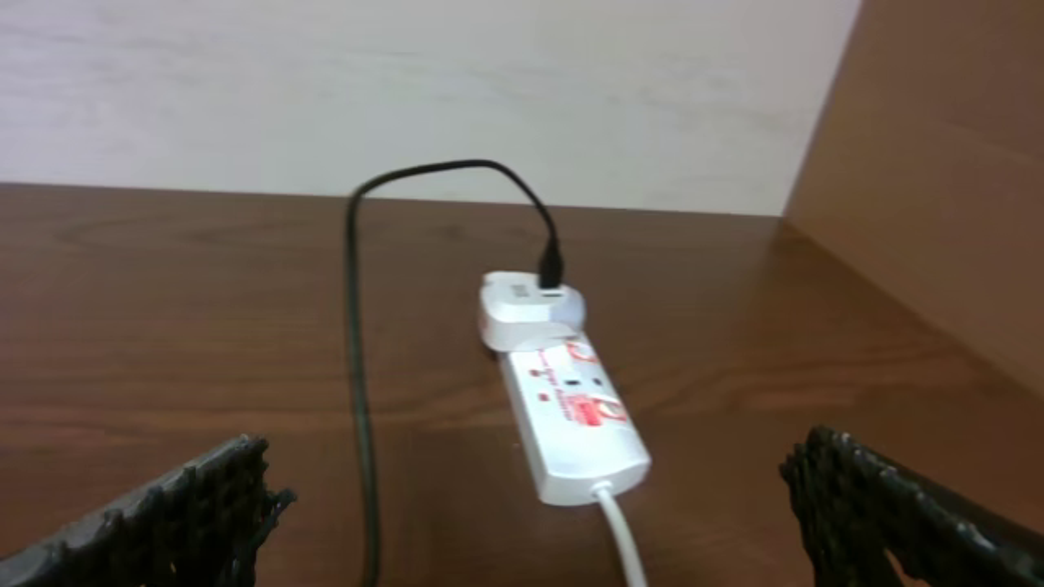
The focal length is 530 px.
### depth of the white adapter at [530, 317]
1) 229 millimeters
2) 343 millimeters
2

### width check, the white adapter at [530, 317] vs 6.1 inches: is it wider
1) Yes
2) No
2

